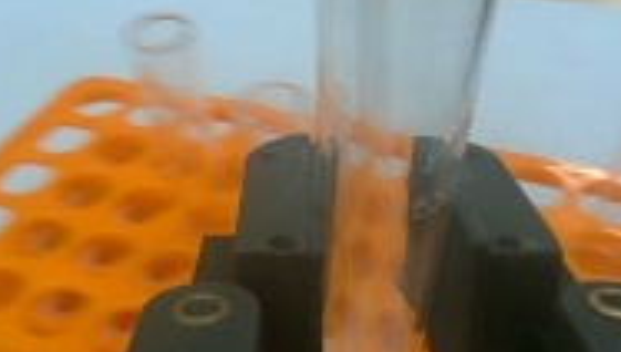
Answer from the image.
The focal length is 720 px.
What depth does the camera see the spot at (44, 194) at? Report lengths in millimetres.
228

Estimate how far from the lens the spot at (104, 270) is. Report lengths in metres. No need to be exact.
0.20

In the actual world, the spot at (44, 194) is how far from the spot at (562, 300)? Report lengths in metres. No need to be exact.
0.19

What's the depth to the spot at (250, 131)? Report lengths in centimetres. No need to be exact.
25

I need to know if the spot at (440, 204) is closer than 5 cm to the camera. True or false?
False.

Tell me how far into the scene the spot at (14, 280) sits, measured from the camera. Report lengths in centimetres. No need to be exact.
20

